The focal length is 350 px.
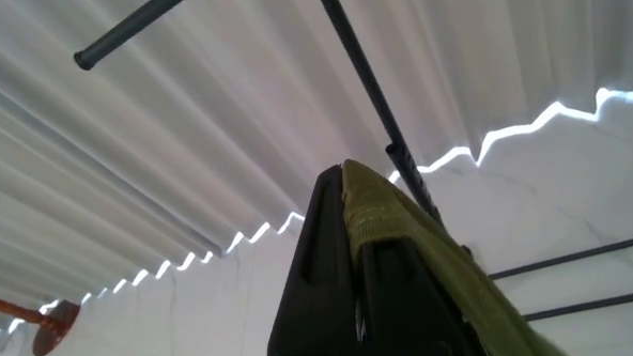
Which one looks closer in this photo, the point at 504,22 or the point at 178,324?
the point at 504,22

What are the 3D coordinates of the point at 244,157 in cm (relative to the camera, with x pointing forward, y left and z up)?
(148.2, 30.4, 8.7)

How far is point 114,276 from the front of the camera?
202.9 centimetres

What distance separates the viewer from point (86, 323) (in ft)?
6.906

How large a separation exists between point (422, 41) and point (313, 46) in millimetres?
364

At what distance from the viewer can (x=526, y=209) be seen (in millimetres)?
1187

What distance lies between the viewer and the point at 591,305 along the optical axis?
924 mm

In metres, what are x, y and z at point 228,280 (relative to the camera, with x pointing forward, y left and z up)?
(1.718, 0.437, -0.517)

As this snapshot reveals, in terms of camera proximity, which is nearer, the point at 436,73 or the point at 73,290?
the point at 436,73

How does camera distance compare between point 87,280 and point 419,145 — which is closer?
point 419,145

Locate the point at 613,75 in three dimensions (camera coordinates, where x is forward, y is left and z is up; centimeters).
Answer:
(121.6, -105.9, 36.6)

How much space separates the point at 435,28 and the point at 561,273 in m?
0.852

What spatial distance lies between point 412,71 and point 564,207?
68.6 centimetres

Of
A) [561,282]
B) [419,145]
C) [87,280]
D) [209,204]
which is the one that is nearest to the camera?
[561,282]

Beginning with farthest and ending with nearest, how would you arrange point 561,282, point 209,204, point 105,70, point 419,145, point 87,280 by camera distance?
1. point 87,280
2. point 209,204
3. point 419,145
4. point 105,70
5. point 561,282

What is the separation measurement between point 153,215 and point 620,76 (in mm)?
1978

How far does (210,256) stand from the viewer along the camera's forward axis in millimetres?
1889

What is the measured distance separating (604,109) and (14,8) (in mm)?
2023

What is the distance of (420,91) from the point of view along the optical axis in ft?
4.238

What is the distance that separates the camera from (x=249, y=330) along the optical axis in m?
1.462

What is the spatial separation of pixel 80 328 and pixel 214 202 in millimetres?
1360

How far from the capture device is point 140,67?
3.892ft

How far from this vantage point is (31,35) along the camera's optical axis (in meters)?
1.097
